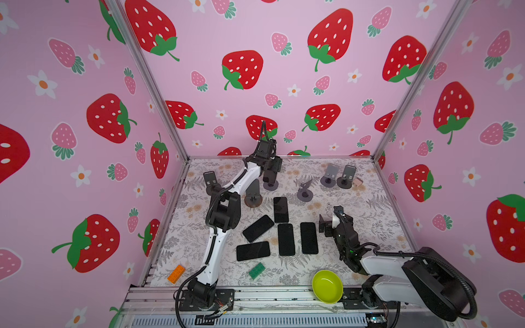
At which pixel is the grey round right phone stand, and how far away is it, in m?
(328, 179), 1.104 m
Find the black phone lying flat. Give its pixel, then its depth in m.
(286, 248), 0.881 m
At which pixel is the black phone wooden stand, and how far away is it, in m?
(264, 223), 0.952 m
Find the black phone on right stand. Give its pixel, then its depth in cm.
(309, 242), 89.4 cm
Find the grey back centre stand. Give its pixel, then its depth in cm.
(273, 186), 110.6 cm
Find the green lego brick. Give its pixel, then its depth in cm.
(258, 269), 81.0 cm
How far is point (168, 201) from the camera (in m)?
1.074
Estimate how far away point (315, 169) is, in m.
1.182
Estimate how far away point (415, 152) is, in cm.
92.1
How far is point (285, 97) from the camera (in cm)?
97.8
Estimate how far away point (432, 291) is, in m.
0.426
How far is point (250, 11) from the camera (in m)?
0.730
